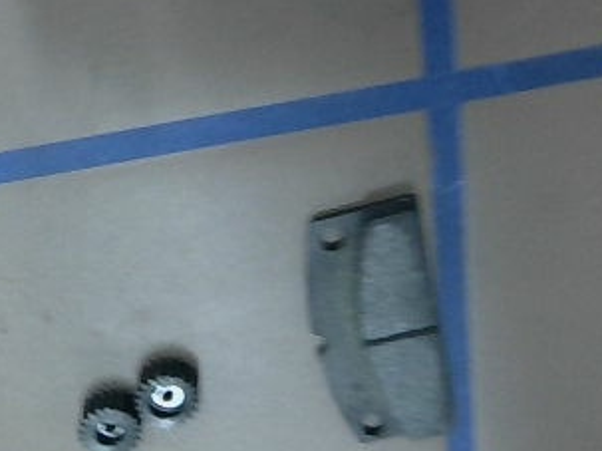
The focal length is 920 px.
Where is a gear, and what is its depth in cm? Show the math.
Pixel: (110, 428)
Opposite edges: (80, 422), (140, 422)
Size in pixels = 140 - 80 = 60 px
Physical size ~ 2.0 cm
Distance = focal length * physical size / size in pixels = 920 * 2.0 / 60 = 30.7 cm
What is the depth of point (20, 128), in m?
0.276
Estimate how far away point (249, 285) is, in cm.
30.0
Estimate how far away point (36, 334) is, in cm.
30.4
